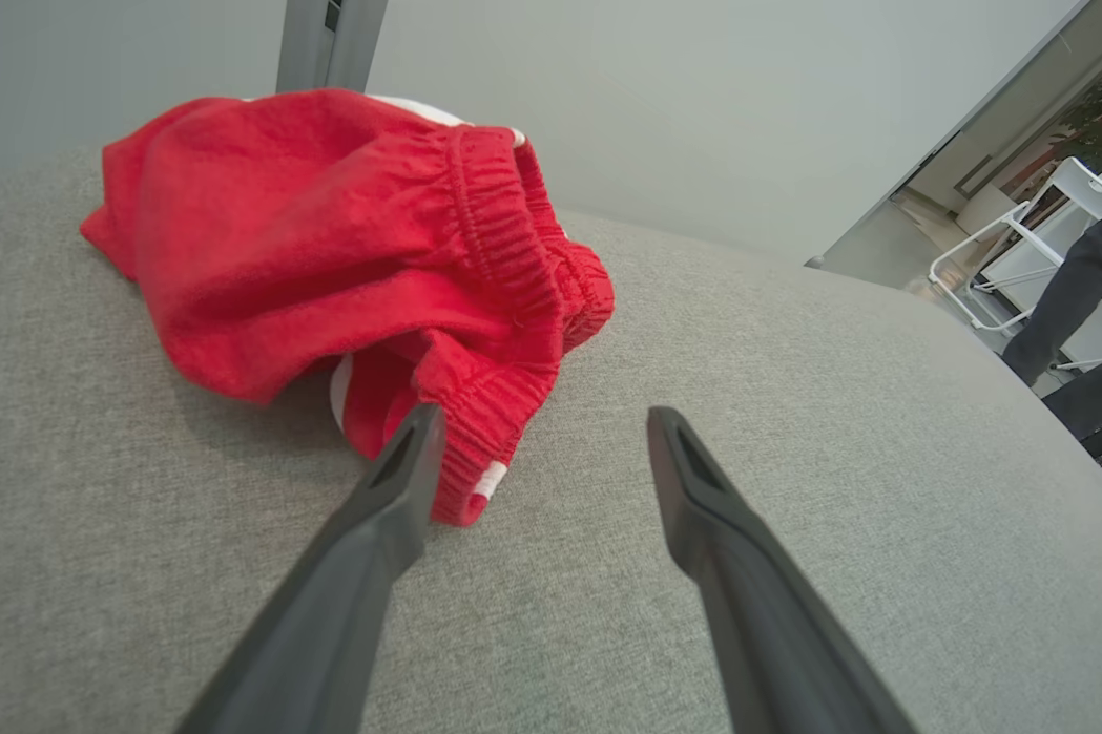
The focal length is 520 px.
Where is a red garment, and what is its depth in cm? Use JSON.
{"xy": [328, 227], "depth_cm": 12.5}
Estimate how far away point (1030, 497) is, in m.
0.397
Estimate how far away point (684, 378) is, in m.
0.283
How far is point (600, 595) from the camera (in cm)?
17.5
